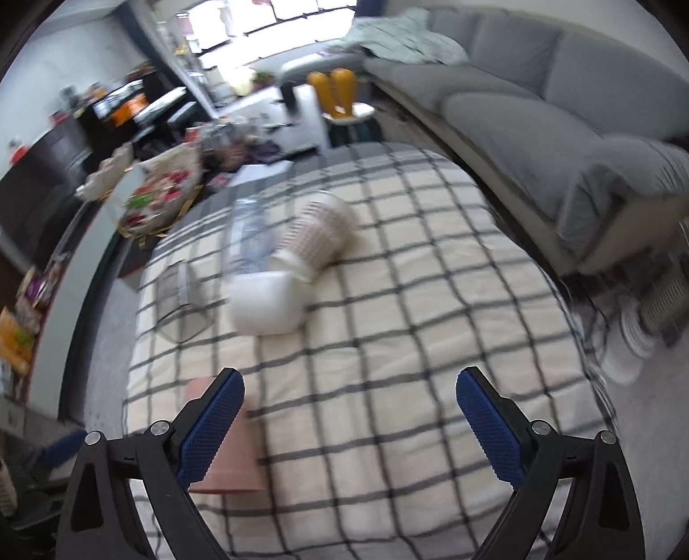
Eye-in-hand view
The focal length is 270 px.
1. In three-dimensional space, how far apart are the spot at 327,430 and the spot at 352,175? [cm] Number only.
37
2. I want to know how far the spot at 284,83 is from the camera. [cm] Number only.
109
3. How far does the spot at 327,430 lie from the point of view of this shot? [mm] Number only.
220
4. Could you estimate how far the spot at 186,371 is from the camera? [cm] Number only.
28
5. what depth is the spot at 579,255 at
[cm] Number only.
47
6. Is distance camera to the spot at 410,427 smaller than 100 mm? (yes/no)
no
